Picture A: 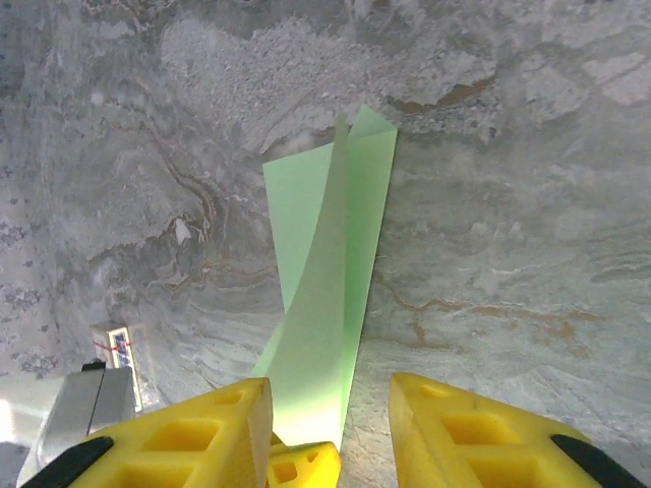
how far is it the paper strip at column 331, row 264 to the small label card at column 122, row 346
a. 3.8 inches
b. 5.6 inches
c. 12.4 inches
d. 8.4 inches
c
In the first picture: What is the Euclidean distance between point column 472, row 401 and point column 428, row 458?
0.8 inches
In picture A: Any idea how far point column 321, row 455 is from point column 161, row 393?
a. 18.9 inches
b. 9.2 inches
b
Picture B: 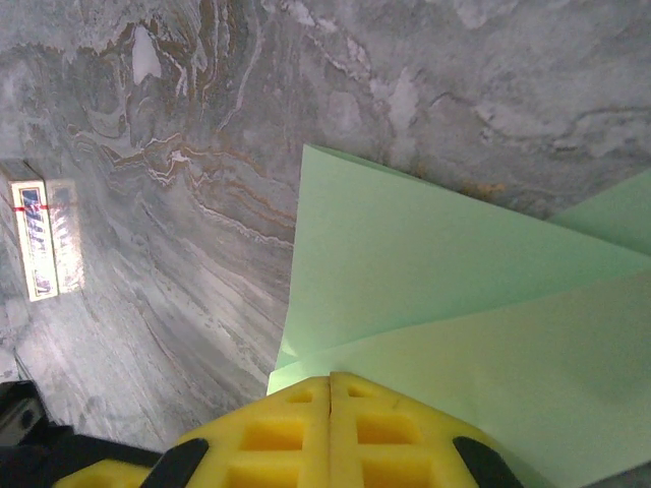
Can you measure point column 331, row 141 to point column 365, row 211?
0.7 inches
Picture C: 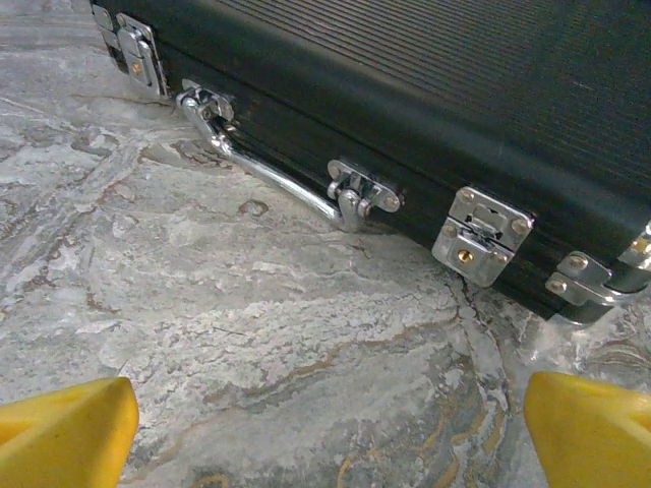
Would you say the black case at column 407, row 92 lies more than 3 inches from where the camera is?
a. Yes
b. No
a
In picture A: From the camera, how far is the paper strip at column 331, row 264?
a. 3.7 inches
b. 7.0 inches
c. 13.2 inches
b
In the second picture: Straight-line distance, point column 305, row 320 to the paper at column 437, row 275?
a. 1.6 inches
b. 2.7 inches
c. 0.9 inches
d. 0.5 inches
a
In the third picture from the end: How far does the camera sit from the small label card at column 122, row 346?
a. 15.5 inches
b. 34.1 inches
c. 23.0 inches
a
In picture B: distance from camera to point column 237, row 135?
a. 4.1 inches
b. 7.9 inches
a
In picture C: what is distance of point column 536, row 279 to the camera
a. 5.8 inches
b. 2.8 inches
a
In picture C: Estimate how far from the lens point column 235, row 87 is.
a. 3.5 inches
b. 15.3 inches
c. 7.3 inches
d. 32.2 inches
c
